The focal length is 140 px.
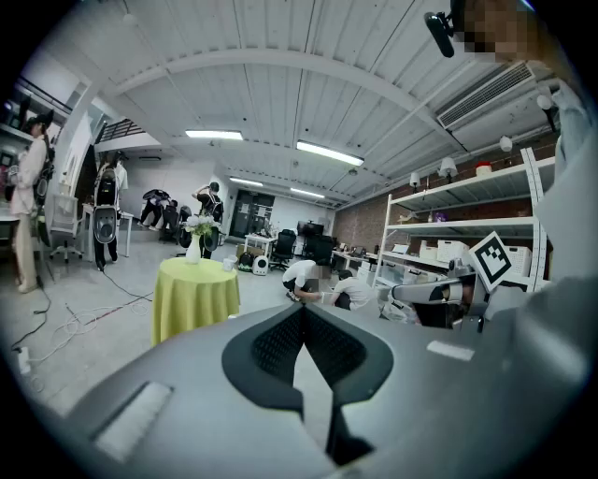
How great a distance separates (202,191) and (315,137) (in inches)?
91.01

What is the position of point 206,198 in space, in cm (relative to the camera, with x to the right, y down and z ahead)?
(-165.8, -68.1, 217.5)

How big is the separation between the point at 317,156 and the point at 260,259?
257.9 centimetres

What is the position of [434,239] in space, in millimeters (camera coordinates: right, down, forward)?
(2041, 37, 1715)

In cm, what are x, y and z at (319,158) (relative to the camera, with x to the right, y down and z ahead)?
(40.1, -180.4, 297.8)

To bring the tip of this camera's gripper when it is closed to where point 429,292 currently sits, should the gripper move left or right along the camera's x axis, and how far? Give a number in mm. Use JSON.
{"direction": "right", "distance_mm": 176}

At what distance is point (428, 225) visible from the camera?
1.362 m

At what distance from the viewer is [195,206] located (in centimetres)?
368.6

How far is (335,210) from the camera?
5.724 metres

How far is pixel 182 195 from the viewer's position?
356.3 cm

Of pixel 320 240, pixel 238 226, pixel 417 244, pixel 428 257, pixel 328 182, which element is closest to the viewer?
pixel 428 257

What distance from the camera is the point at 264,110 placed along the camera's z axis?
1.803 m

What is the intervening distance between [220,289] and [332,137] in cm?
281.5

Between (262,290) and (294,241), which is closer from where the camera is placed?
(262,290)

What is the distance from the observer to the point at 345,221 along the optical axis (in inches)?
207.61

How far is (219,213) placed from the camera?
2.357 m

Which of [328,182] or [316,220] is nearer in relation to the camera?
[328,182]

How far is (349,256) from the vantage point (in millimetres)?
3269

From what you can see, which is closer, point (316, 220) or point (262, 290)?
point (262, 290)

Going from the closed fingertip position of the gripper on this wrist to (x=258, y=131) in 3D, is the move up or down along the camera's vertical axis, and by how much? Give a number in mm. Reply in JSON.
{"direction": "up", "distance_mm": 2156}

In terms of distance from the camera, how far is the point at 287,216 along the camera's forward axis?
5308 mm

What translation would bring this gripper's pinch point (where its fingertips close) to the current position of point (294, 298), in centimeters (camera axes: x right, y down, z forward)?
(-10.8, 86.5, 190.9)

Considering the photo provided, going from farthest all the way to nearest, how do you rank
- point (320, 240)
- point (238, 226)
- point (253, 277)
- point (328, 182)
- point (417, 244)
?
point (238, 226) > point (328, 182) > point (320, 240) > point (253, 277) > point (417, 244)

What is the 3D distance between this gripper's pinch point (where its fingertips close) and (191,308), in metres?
0.789

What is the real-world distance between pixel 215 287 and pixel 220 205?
7.082 feet

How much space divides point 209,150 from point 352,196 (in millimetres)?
4933

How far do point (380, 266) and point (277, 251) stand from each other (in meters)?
2.558
